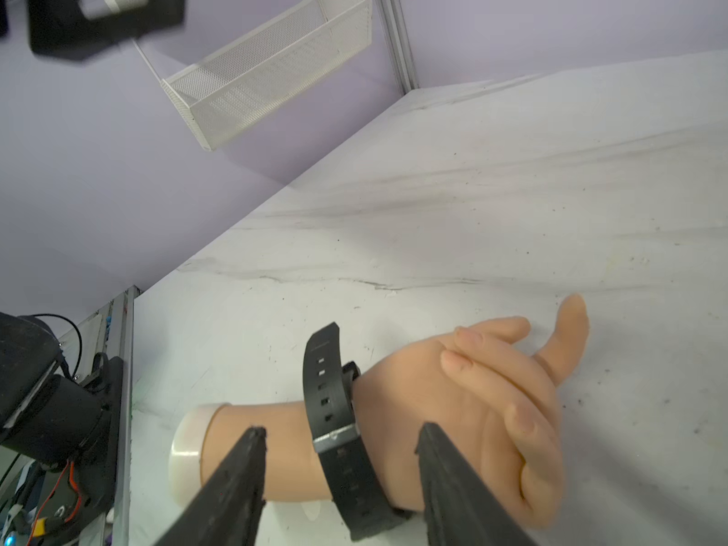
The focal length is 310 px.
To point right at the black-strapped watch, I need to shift 1.3 centimetres right and 7.0 centimetres down.
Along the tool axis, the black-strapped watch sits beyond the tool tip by 1.5 centimetres.
